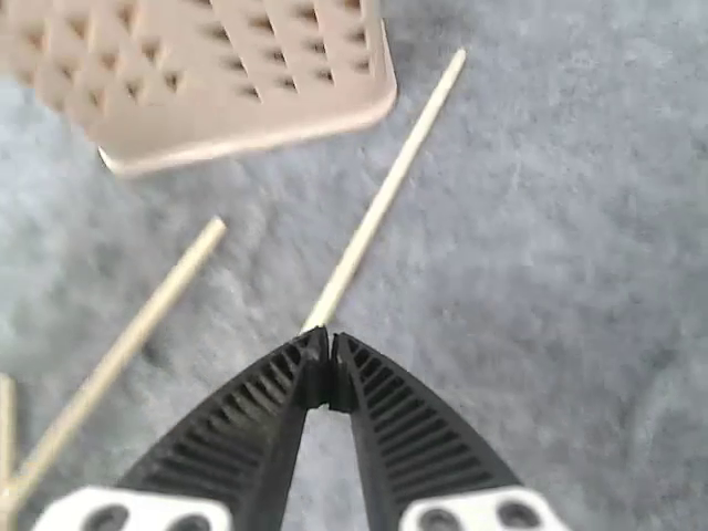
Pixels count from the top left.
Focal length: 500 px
Of the spot at pixel (354, 353) and the spot at pixel (195, 236), the lower depth value goes to the spot at pixel (354, 353).
Between the spot at pixel (284, 31) and the spot at pixel (137, 276), the nearer to the camera turns out to be the spot at pixel (284, 31).
The Euclidean distance from the spot at pixel (137, 276) to the spot at pixel (284, 31) measures 119 mm.
Relative to the camera, the spot at pixel (346, 69) sits at a depth of 204 mm.
Seen from the camera, the spot at pixel (297, 201) lies at a depth of 219 mm.
Looking through the camera, the spot at pixel (173, 172) is about 232 mm away.
